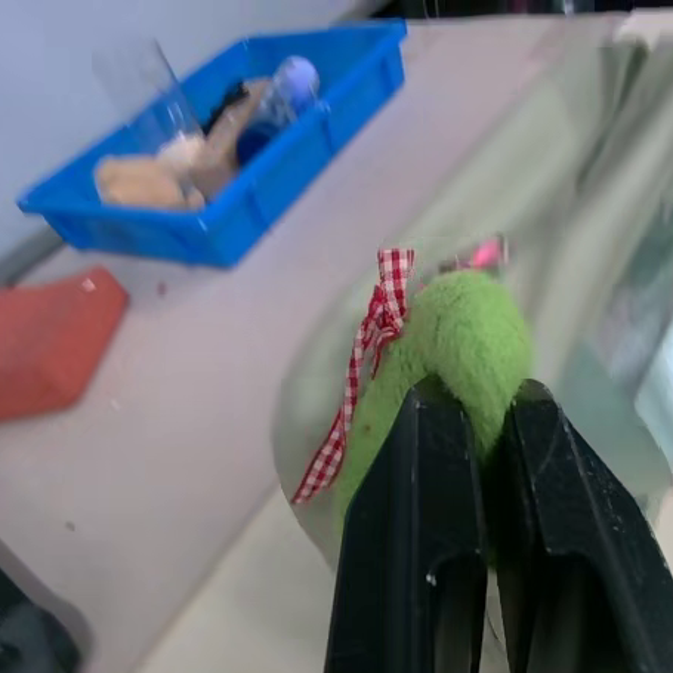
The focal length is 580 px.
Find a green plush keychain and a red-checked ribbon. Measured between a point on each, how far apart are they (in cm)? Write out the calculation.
Green plush keychain: at (459, 339), depth ≈ 8.7 cm
Red-checked ribbon: at (380, 318), depth ≈ 11.3 cm
Offset in the image plane ≈ 1.4 cm
Depth offset = 11.3 - 8.7 = 2.6 cm
Total distance = √(offset in the image plane² + depth offset²) = √(1.4² + 2.6²) = 3.0 cm
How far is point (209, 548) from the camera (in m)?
0.292
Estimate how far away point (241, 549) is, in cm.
28.7
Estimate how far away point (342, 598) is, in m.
0.061
